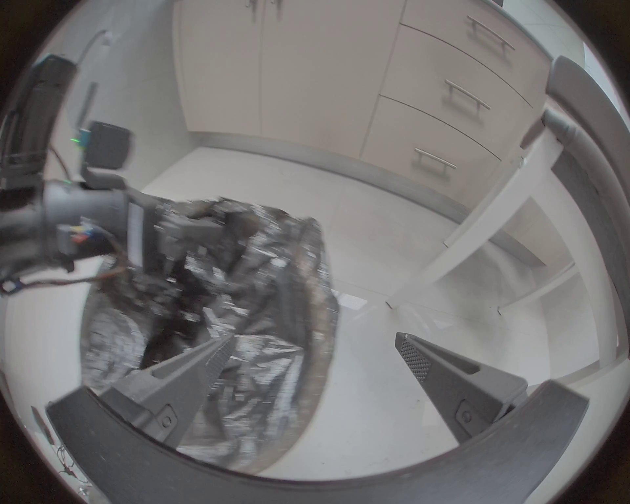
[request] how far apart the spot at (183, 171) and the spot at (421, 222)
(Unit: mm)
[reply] about 987 mm
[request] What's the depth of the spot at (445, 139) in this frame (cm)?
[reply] about 37.7 cm
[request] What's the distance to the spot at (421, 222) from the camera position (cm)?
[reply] about 57.5 cm
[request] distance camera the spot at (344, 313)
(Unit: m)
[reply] about 0.364 m
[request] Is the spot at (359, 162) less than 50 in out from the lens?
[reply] yes
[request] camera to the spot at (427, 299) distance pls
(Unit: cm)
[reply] about 40.3 cm
